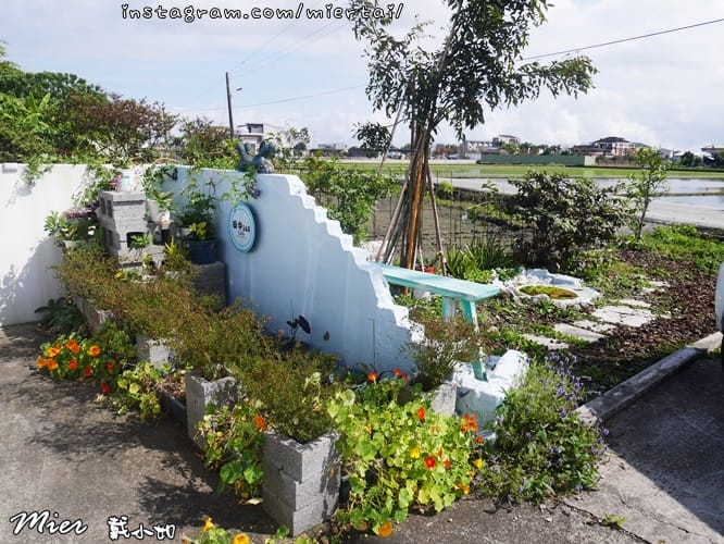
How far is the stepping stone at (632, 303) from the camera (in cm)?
501.1
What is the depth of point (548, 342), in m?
3.930
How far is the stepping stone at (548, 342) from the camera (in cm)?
396.0
